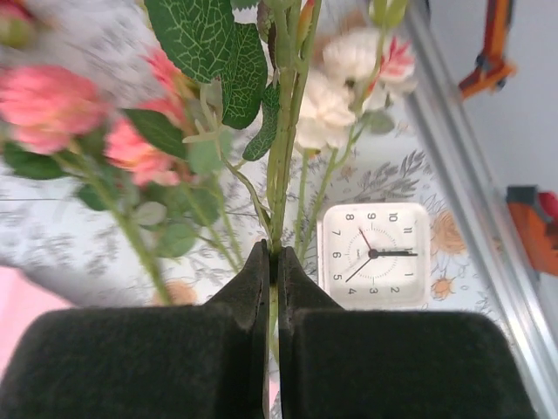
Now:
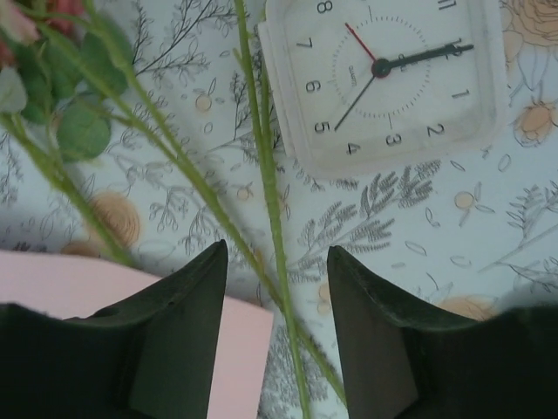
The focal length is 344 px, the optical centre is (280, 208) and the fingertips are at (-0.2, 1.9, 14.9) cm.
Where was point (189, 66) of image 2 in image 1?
[257, 217]
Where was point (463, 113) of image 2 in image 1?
[409, 283]
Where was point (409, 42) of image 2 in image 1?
[388, 244]
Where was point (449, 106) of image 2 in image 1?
[402, 279]
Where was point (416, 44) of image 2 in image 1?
[391, 245]
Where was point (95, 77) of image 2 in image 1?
[200, 211]
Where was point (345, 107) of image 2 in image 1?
[352, 270]
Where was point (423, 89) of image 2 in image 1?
[392, 268]
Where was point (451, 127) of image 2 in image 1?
[402, 290]
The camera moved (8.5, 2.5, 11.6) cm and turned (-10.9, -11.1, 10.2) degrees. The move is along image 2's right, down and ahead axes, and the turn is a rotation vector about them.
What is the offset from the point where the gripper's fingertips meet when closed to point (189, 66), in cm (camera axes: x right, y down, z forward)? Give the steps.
Match in image 1: (257, 217)
Lens distortion: small
Corrected for the turn = (257, 217) rotated by (10.9, 11.1, -10.2) degrees = (320, 149)
Disparity in x = 320 - 189 = 131 px
Pixels from centre = 320 - 280 = 40 px
Depth = (focal length × move right - pixels from centre × move ahead) / disparity = (344 × 8.5 - 40 × 11.6) / 131 = (2924 - 464) / 131 = 2460 / 131 = 18.8 cm
Right of the camera = (x - centre x) × depth / focal length = (189 - 280) × 18.8 / 344 = -5.0 cm
Down from the camera = (y - centre y) × depth / focal length = (66 - 208) × 18.8 / 344 = -7.8 cm
From the fingertips = (right, down, depth) - fingertips = (-5.0, -7.8, 18.8) - (-0.2, 1.9, 14.9) = (-4.8, -9.7, 3.9) cm
Between the fingers? no
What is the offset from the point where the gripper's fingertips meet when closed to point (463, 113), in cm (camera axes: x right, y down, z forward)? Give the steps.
Match in image 1: (409, 283)
Lens distortion: small
Corrected for the turn = (409, 283) rotated by (10.9, 11.1, -10.2) degrees = (495, 189)
Disparity in y = 189 - 113 = 76 px
Pixels from centre = 189 - 208 = -19 px
Depth = (focal length × move down - pixels from centre × move ahead) / disparity = (344 × 2.5 - (-19) × 11.6) / 76 = (860 - (-220.4)) / 76 = 1080.4 / 76 = 14.2 cm
Right of the camera = (x - centre x) × depth / focal length = (463 - 280) × 14.2 / 344 = 7.6 cm
Down from the camera = (y - centre y) × depth / focal length = (113 - 208) × 14.2 / 344 = -3.9 cm
From the fingertips = (right, down, depth) - fingertips = (7.6, -3.9, 14.2) - (-0.2, 1.9, 14.9) = (7.8, -5.8, -0.7) cm
Between the fingers? no
